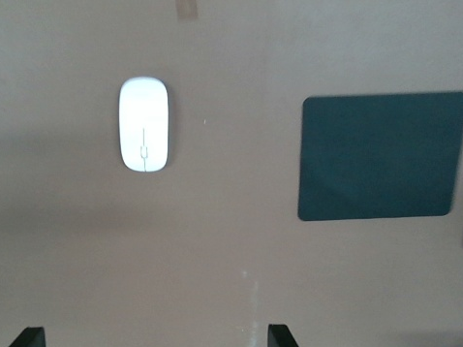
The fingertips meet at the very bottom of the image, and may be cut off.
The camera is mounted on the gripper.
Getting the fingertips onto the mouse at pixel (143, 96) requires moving 3.6cm left, 14.8cm up and 29.6cm forward.
